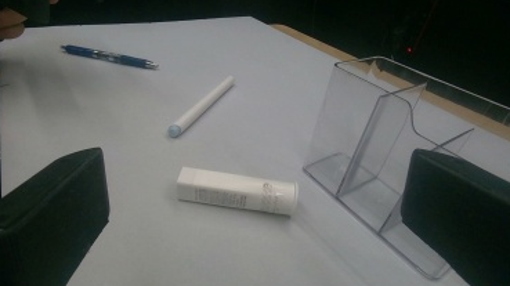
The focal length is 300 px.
Say how far the long white marker at (x=195, y=112) is from the blue pen at (x=97, y=54). Around 8.2 inches
Camera-to-long white marker at (x=195, y=112) range? Around 12.6 inches
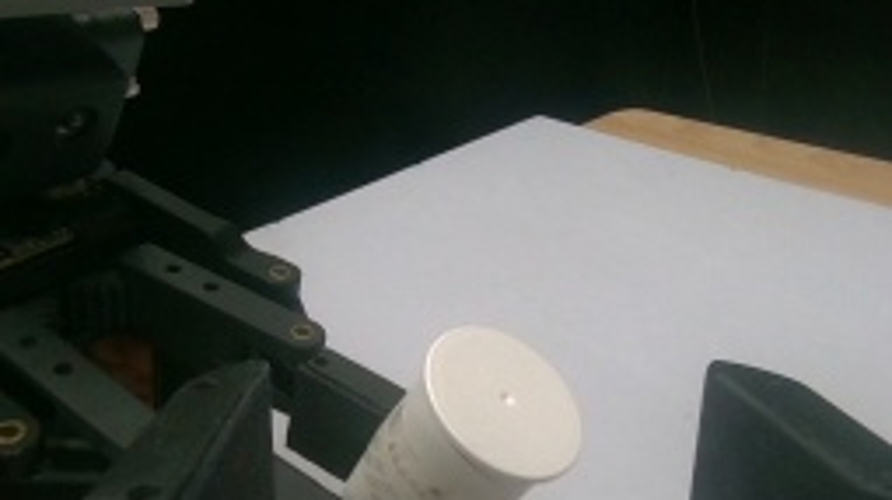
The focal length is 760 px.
Camera-to-round white cap range? Around 4.3 inches
